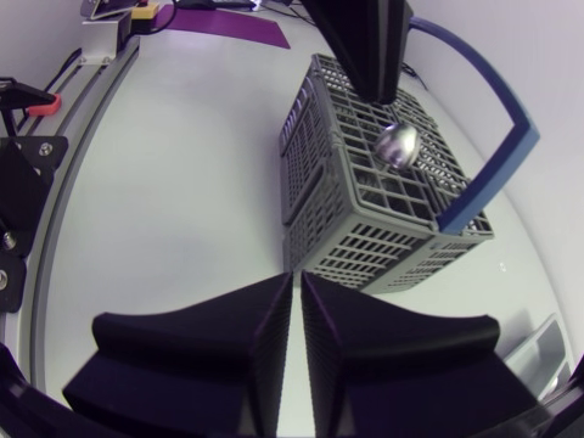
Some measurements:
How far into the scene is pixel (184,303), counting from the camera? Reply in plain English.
Somewhere near 19.4 centimetres.
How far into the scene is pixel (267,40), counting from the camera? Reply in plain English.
Somewhere near 56.3 centimetres.
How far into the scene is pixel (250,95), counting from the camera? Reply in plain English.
Somewhere near 38.8 centimetres.
